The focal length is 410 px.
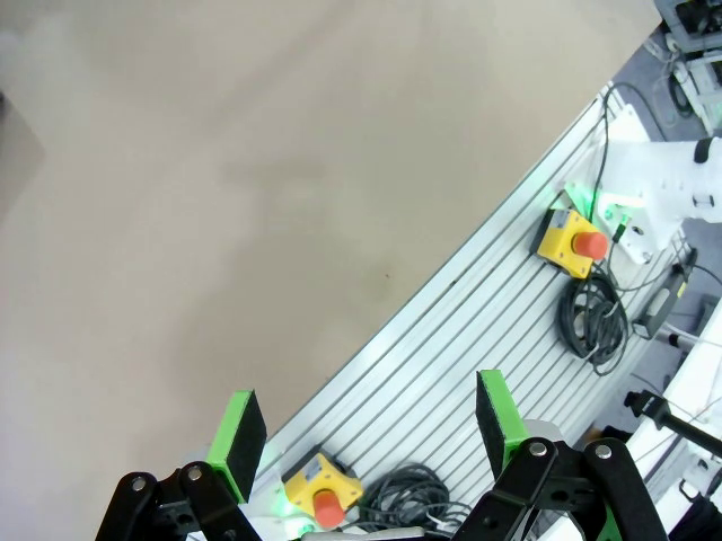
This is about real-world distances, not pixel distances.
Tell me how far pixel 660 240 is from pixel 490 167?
0.381 meters

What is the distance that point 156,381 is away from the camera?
12.75 inches

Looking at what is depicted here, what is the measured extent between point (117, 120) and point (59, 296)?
16.0 centimetres

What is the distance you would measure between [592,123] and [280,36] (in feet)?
1.682

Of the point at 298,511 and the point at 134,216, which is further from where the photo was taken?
the point at 298,511

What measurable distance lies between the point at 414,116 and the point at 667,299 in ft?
2.069

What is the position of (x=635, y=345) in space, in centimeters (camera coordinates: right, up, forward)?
(52.6, -13.4, 66.9)

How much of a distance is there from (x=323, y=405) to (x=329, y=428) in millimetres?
38

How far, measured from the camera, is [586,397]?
25.67 inches

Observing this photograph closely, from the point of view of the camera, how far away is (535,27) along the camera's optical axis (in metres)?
0.364

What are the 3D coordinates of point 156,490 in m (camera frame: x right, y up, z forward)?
(-0.054, -0.056, 0.086)

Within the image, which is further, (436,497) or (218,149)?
(436,497)

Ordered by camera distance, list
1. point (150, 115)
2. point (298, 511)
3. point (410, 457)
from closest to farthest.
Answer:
point (150, 115)
point (298, 511)
point (410, 457)

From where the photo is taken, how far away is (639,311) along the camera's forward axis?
651 mm

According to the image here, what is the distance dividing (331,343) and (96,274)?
216 millimetres

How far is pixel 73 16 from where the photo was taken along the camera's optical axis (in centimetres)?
24.4

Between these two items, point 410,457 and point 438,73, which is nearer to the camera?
point 438,73

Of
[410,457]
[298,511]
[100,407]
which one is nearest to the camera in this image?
[100,407]

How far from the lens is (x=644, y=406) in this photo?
25.02 inches

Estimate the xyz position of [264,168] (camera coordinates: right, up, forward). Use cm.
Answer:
(-8.2, 8.9, 32.1)

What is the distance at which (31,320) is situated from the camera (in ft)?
0.922

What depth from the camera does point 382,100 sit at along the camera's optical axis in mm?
337

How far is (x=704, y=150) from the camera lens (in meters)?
0.373
